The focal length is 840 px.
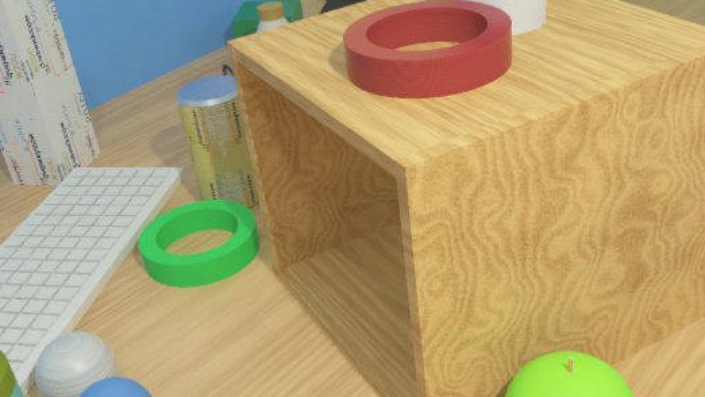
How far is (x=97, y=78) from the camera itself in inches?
43.25

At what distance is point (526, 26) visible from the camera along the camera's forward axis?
565mm

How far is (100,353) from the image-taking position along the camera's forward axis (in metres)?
0.593

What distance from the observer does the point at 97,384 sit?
548 millimetres

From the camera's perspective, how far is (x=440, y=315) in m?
0.482

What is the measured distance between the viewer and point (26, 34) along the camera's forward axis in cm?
84.8

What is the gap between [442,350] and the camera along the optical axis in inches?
19.50

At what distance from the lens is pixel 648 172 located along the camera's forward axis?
1.706ft
